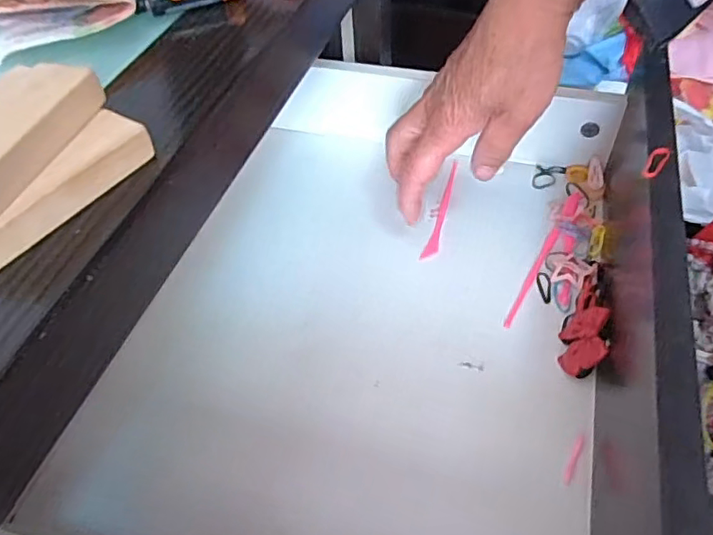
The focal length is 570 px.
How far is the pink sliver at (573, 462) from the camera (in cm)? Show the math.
Opposite edges: (583, 434), (564, 484)
Real size ≈ 2.9 cm
Size in pixels = √((583 - 564)² + (484 - 434)²) = 53 px
Distance from the camera = focal length · real size / size in pixels = 570 · 2.9 / 53 = 31.2 cm
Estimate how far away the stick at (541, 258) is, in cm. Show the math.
Opposite edges: (579, 191), (508, 328)
Real size ≈ 10.6 cm
Size in pixels = √((579 - 508)² + (328 - 191)²) = 154 px
Distance from the camera = focal length · real size / size in pixels = 570 · 10.6 / 154 = 39.2 cm
